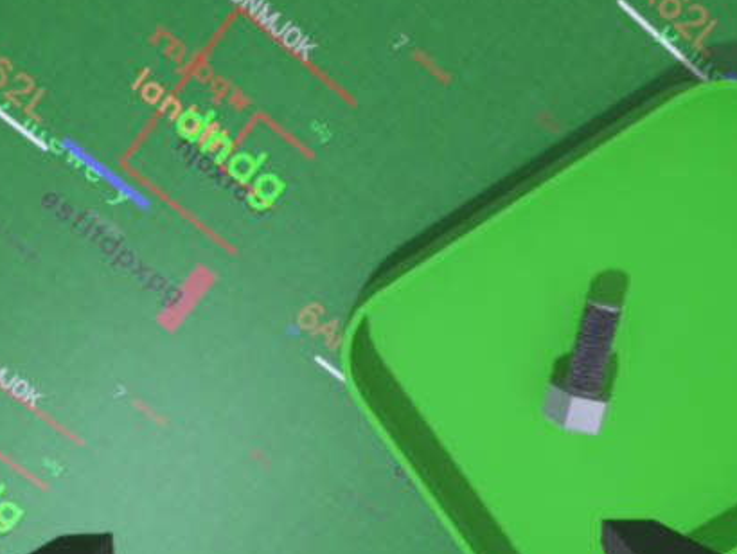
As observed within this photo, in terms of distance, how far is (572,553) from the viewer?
46.9cm

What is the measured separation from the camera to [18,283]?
1.408 feet

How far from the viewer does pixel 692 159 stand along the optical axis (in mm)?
417

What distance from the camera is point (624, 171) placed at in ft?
1.372

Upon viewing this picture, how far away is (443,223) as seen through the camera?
42.6cm

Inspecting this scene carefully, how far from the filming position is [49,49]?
0.402 m

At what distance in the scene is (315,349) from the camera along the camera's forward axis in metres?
0.441

